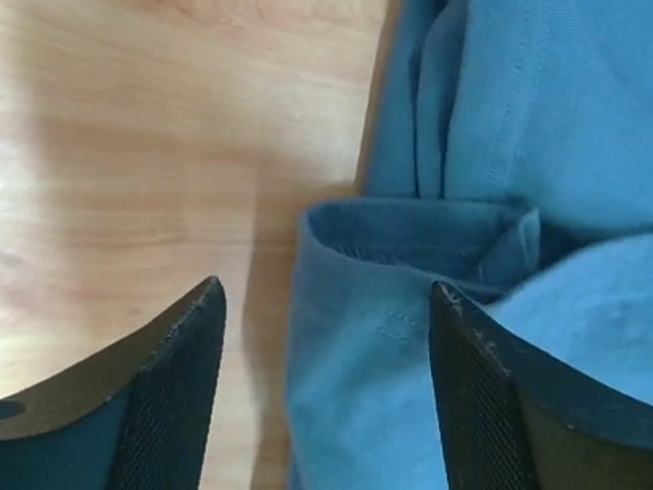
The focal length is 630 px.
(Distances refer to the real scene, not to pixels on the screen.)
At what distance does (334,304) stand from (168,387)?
0.231 feet

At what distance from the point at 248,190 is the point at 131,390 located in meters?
0.090

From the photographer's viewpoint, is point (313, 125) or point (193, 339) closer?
point (193, 339)

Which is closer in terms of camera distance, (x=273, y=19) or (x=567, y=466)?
(x=567, y=466)

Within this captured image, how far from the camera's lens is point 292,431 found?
0.179m

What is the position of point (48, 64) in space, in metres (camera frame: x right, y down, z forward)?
(-0.063, -0.041, 0.140)

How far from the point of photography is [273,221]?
0.566ft

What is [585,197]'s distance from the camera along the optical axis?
184mm

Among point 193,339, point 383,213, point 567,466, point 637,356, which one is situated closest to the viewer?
point 567,466

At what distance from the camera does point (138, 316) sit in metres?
0.170

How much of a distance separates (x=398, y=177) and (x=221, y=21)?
63mm

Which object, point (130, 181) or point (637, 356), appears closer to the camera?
point (130, 181)

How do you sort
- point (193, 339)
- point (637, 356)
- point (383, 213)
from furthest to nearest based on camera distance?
point (637, 356) > point (383, 213) > point (193, 339)

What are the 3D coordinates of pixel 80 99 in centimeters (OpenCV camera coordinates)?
(-5.8, -3.4, 14.5)

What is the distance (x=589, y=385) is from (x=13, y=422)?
73 mm

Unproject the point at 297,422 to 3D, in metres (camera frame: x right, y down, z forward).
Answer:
(-0.008, 0.050, 0.177)

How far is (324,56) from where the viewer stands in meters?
0.160

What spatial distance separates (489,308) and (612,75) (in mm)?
76

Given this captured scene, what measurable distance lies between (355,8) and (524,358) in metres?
0.102

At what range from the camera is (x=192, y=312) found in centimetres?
12.0

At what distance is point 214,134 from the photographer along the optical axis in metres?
0.158

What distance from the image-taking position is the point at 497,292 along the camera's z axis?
174 millimetres

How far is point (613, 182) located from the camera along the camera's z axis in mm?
186
